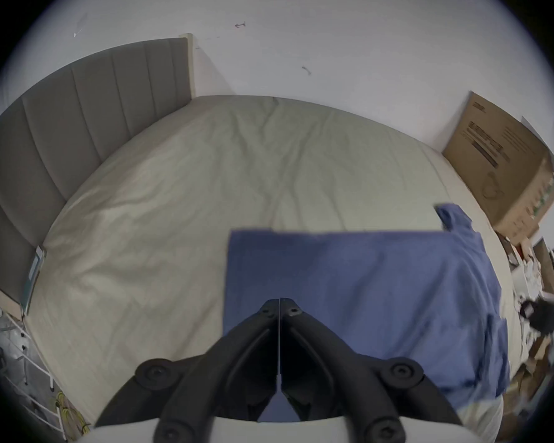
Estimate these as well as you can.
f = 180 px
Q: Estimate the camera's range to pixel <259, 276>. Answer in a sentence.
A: It's about 8.0 in away.
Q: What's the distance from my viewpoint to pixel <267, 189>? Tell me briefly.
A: Close to 11.7 in.
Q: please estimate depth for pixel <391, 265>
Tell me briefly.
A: About 9.0 in.
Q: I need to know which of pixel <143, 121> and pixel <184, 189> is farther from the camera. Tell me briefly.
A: Probably pixel <143, 121>.
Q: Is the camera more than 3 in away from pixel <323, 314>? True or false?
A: True.
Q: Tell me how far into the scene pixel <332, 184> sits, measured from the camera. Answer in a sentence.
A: It's 12.9 in away.
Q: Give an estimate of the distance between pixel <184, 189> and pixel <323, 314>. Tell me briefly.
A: 11.3 in
